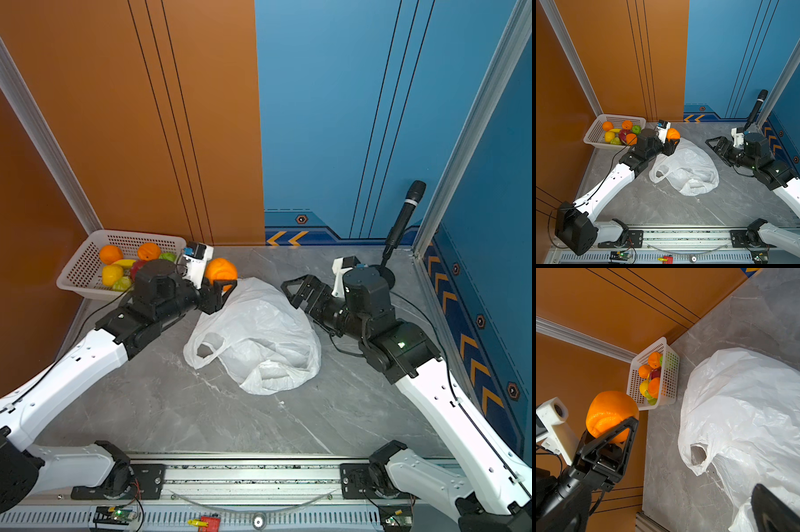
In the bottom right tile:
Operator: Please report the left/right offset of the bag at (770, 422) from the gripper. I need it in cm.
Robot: right: 14.6
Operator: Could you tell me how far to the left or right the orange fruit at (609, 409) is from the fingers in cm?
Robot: left: 8.1
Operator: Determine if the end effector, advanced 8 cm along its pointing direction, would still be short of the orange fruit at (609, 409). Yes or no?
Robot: Yes
